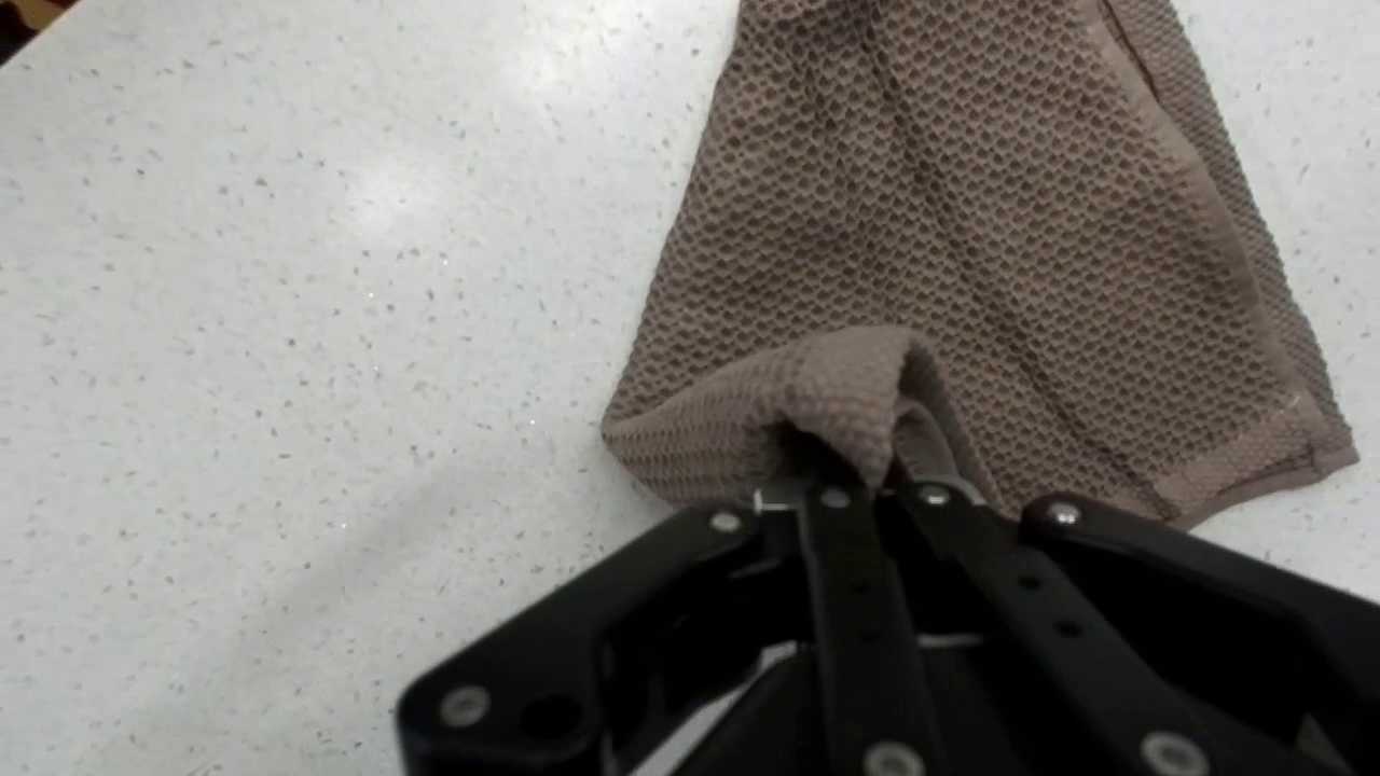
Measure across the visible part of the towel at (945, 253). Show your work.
True size ≈ 21.1 cm
Edge pixels: (666, 239), (1282, 270)
Apparent size = √((1282 - 666)² + (270 - 239)²) = 617 px
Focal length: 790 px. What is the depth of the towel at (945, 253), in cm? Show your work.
Distance = focal length × true size / apparent size = 790 × 21.1 / 617 = 27.0 cm
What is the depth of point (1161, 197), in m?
0.259
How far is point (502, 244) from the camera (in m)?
0.259
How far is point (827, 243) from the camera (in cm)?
25.4
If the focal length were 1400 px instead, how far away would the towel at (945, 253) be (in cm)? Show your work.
Distance = focal length × true size / apparent size = 1400 × 21.1 / 617 = 47.9 cm
